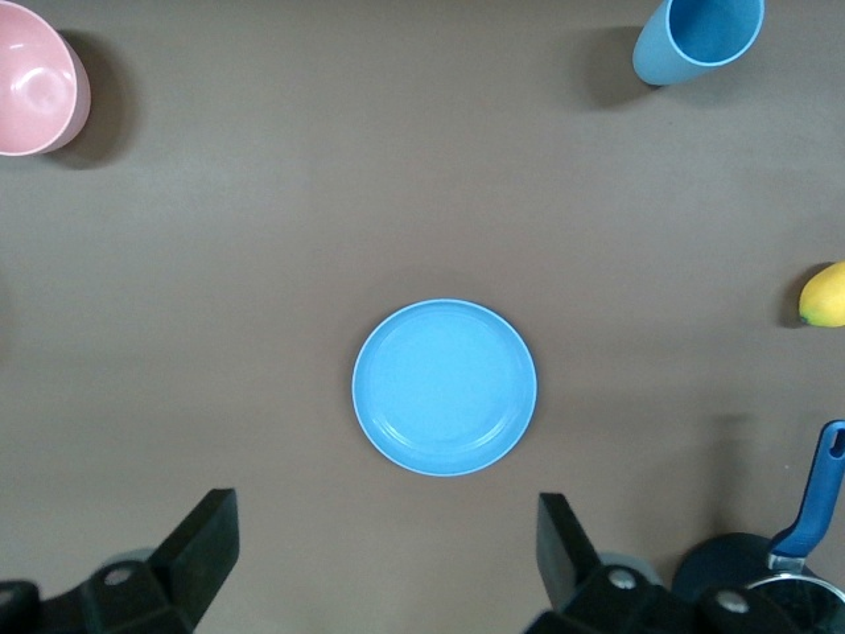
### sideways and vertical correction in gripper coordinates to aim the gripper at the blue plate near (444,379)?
35 mm to the right; 54 mm down

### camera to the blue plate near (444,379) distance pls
565 mm

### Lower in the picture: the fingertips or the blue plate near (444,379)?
the fingertips

